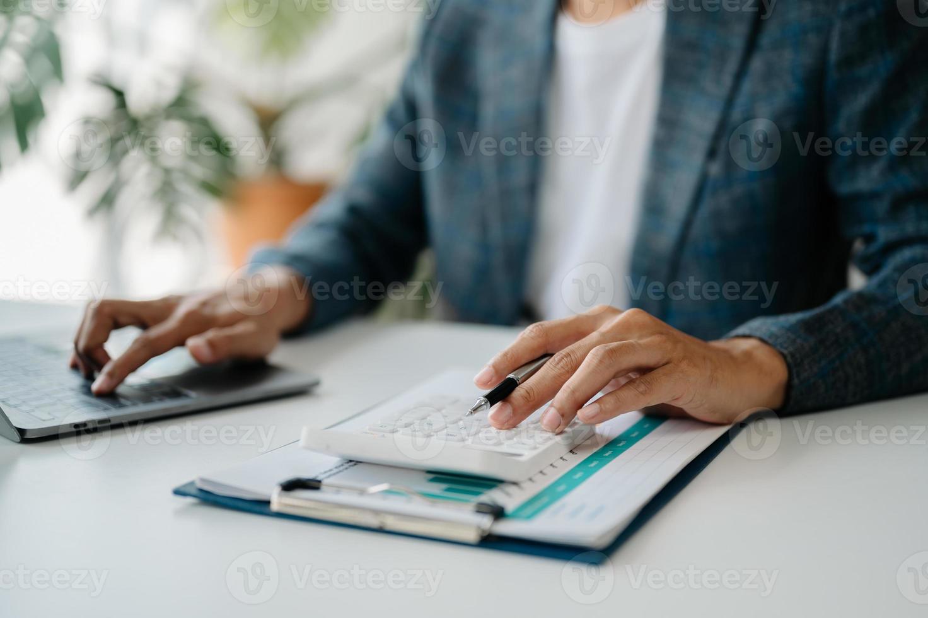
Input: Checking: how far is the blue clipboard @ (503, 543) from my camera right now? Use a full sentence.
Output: In this image, the depth of the blue clipboard @ (503, 543) is roughly 0.667 metres.
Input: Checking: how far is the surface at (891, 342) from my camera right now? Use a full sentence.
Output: In this image, the depth of the surface at (891, 342) is roughly 0.932 metres.
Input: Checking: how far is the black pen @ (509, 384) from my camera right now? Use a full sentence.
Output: In this image, the depth of the black pen @ (509, 384) is roughly 0.803 metres.
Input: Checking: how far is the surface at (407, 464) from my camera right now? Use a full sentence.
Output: In this image, the depth of the surface at (407, 464) is roughly 0.721 metres.
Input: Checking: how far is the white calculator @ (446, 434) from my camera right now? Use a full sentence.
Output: In this image, the depth of the white calculator @ (446, 434) is roughly 0.764 metres.
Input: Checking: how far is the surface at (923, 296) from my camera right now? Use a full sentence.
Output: In this image, the depth of the surface at (923, 296) is roughly 0.974 metres.
